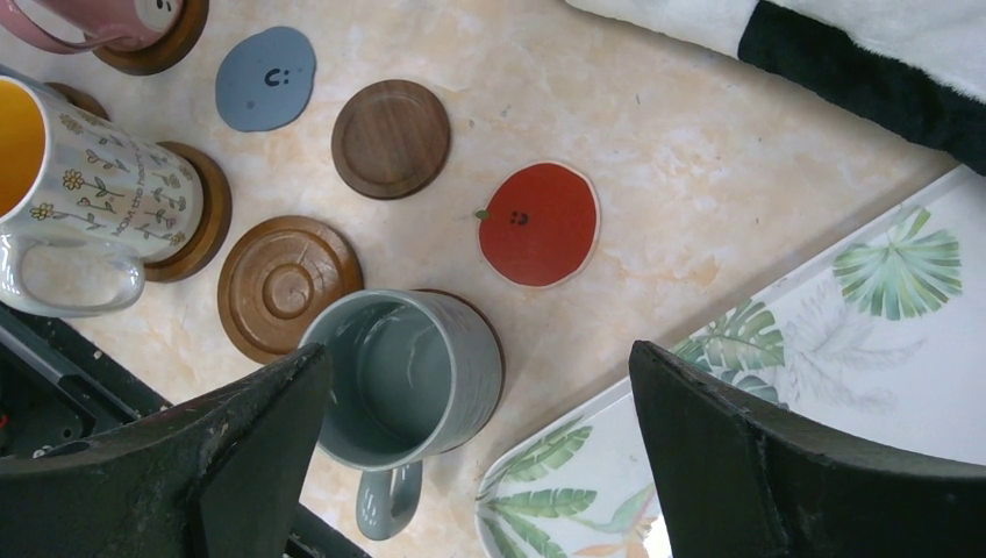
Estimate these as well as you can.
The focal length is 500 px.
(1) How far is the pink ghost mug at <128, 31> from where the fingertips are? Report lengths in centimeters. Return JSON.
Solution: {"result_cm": 40.6}
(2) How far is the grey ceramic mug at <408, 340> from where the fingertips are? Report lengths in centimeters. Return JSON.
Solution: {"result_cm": 19.8}
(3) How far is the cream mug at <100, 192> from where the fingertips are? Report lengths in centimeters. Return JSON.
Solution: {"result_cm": 27.6}
